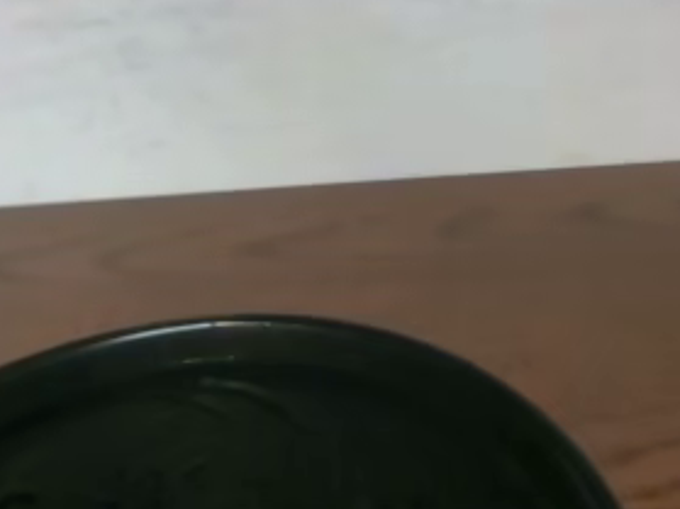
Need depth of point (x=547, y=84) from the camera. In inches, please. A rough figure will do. About 22 in.
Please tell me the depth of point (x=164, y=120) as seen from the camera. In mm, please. That's 616 mm.
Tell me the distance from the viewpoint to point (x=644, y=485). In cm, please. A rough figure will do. That's 31 cm.
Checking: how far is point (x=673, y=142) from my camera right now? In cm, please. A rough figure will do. 58 cm, roughly.
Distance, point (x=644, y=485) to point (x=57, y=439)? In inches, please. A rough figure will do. Roughly 11 in in a straight line.
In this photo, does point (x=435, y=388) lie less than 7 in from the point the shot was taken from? no
